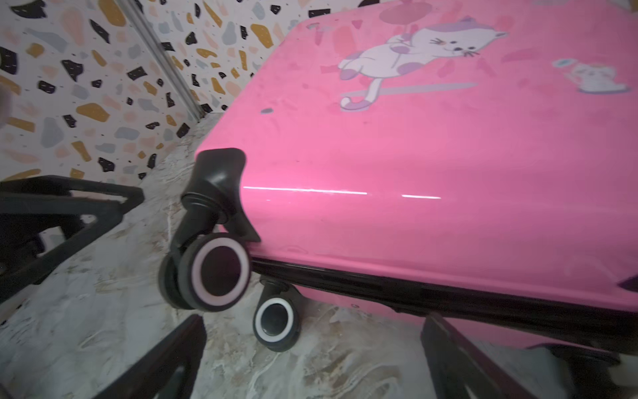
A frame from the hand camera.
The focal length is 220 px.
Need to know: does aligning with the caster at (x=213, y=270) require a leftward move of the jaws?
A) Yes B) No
A
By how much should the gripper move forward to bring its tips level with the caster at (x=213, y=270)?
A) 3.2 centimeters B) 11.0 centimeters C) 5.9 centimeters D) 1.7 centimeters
C
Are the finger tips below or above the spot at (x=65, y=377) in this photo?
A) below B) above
B
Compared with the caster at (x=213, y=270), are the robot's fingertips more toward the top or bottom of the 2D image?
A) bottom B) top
A
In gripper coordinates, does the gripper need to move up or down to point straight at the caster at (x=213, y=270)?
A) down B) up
A
